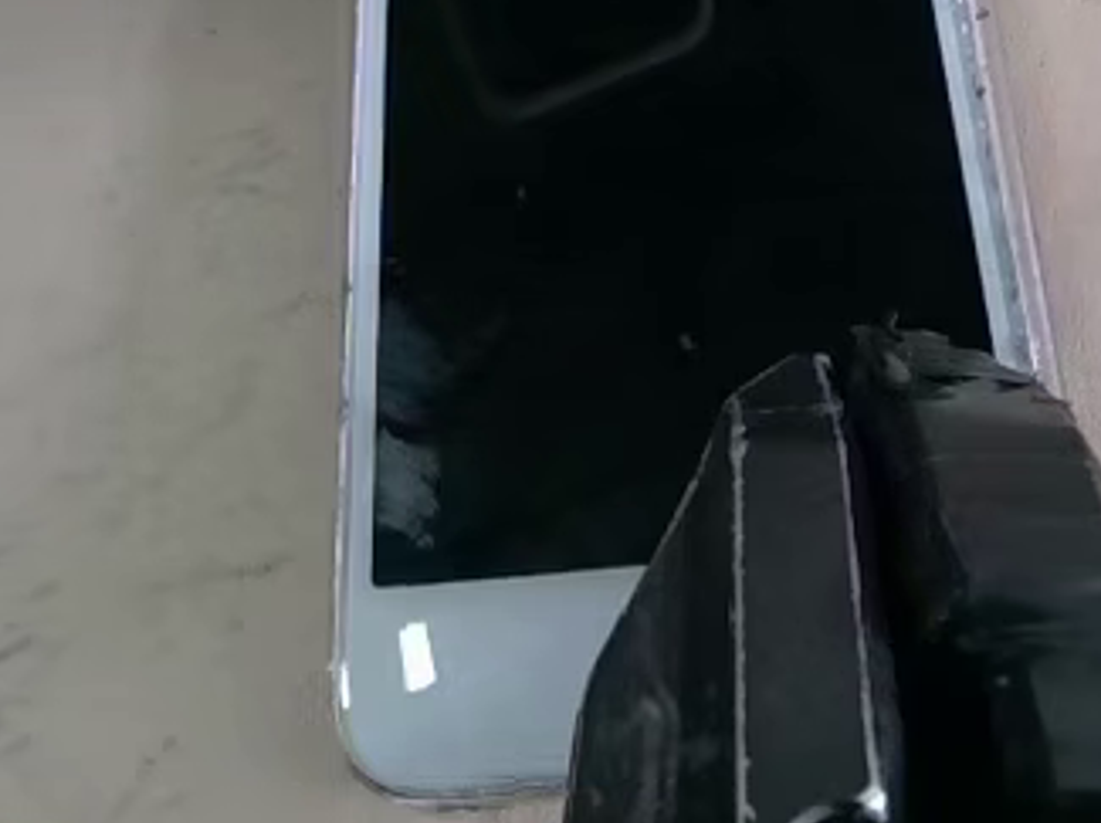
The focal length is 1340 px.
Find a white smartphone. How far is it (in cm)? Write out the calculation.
Pixel: (570, 272)
Edges: (354, 179), (1014, 179)
Size in the image = 1014 − 354 = 660 px
Actual size ≈ 6.2 cm
Distance = focal length × actual size / size in the image = 1340 × 6.2 / 660 = 12.6 cm
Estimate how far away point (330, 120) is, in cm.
13.3
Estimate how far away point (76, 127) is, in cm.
13.8
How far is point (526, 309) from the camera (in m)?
0.12
